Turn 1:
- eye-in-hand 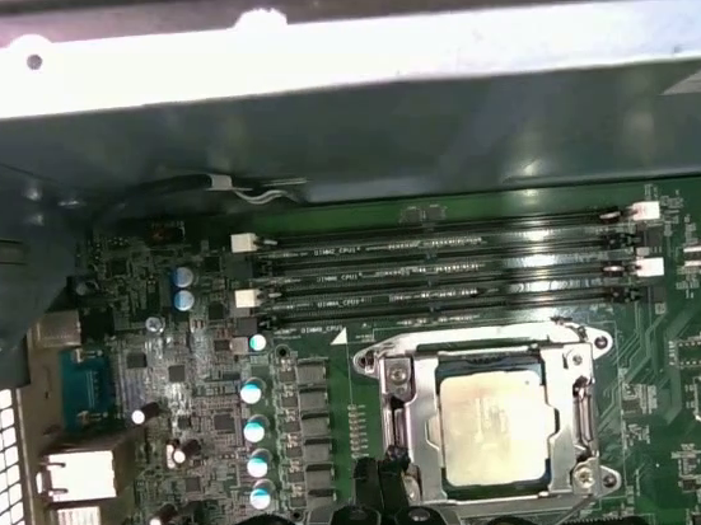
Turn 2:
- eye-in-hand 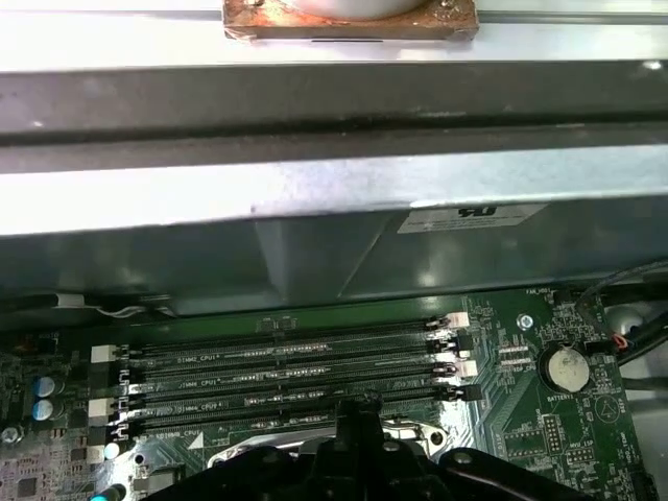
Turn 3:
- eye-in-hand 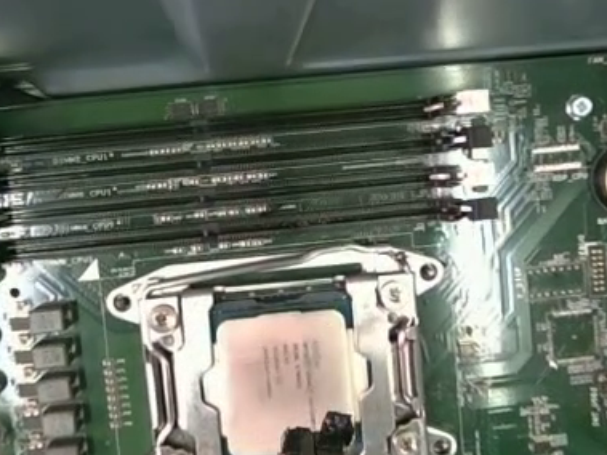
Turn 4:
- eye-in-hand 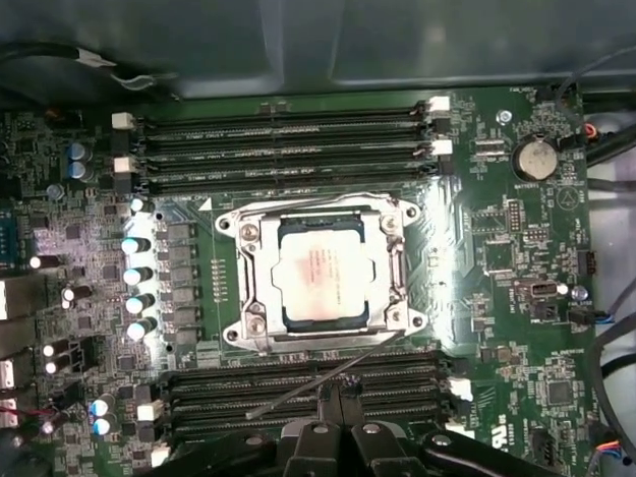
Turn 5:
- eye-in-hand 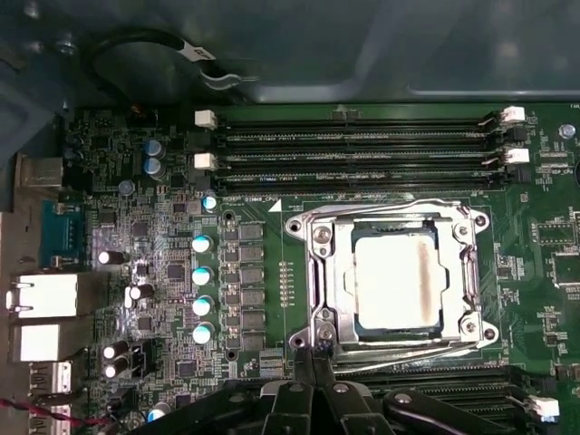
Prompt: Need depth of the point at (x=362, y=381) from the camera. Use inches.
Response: approximately 7 inches

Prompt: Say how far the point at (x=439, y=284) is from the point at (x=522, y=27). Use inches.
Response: approximately 4 inches

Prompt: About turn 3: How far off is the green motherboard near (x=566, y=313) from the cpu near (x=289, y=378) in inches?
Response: approximately 4 inches

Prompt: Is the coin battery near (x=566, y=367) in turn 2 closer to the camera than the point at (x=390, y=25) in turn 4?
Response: no

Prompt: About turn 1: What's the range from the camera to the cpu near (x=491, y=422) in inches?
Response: approximately 8 inches

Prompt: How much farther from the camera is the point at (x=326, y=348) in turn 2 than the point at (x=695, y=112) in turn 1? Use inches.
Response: 3 inches

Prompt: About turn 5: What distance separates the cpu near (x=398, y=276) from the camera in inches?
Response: approximately 7 inches

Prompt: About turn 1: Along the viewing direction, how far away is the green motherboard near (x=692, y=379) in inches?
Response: approximately 8 inches

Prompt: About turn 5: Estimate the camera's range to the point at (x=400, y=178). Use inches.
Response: approximately 7 inches

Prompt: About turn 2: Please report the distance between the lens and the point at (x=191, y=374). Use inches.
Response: approximately 7 inches

